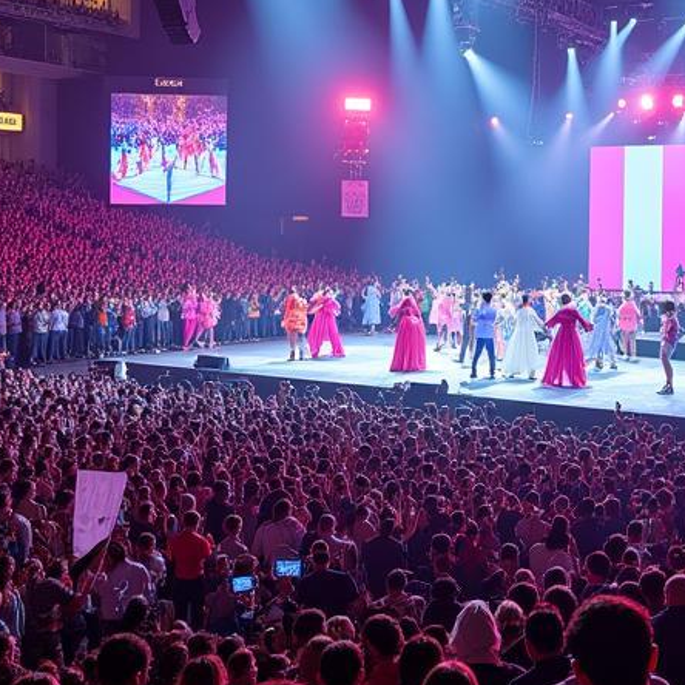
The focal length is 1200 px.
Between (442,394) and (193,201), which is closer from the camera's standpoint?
(442,394)

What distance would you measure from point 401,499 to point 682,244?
21842mm

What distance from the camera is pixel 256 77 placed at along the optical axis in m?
31.2

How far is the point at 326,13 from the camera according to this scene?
3078 centimetres

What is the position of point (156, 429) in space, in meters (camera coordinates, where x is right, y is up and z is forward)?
(-1.91, -0.90, 13.08)

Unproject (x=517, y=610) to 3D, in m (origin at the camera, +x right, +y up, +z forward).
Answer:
(0.84, -1.28, 5.77)

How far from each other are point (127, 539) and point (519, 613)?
3557 millimetres

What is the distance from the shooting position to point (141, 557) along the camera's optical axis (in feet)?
27.3

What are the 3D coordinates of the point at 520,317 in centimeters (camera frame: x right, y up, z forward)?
(319, 46, 2136)

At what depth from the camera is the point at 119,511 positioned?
9052mm

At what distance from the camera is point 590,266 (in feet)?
104

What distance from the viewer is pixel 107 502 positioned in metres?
8.69

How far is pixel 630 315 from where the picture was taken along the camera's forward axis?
78.0 ft

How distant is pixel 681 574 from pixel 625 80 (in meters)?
26.5

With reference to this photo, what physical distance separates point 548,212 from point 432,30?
5.78 m

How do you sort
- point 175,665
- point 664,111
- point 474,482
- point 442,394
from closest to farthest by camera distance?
point 175,665 → point 474,482 → point 442,394 → point 664,111

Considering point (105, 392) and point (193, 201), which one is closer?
point (105, 392)

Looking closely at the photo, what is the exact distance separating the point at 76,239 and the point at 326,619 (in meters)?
23.2

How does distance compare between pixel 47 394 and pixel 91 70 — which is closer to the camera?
pixel 47 394

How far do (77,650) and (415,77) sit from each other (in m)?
25.6

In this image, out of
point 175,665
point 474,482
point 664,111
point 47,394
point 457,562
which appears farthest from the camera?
point 664,111

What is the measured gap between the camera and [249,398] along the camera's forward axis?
55.2 feet

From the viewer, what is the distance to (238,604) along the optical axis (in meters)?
7.91
